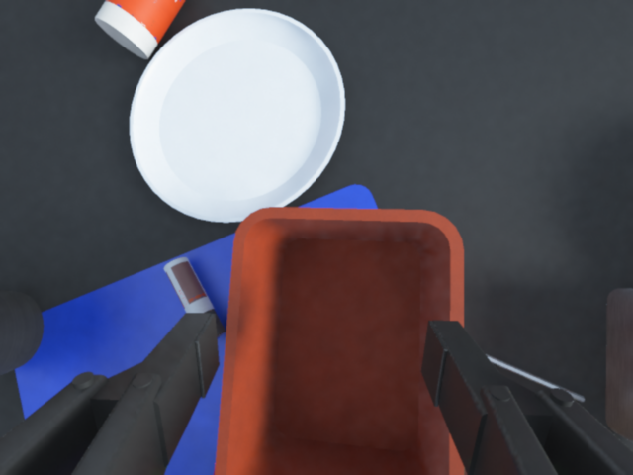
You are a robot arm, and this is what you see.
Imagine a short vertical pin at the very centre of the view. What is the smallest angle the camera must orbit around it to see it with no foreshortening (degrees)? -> ~79°.
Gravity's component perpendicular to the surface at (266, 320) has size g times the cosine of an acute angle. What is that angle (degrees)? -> ~90°.
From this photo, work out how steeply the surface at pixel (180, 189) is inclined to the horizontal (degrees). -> ~27°.
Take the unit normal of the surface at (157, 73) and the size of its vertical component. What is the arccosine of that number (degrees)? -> ~35°.
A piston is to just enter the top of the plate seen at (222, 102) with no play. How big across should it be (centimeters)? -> ~17cm.
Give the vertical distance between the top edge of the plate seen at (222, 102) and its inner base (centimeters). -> ~1cm.
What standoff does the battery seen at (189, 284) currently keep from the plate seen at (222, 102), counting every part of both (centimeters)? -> ~3cm.
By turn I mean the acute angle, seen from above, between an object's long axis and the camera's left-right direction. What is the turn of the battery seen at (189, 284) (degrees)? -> ~58°.
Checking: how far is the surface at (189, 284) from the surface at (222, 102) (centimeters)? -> ~15cm.
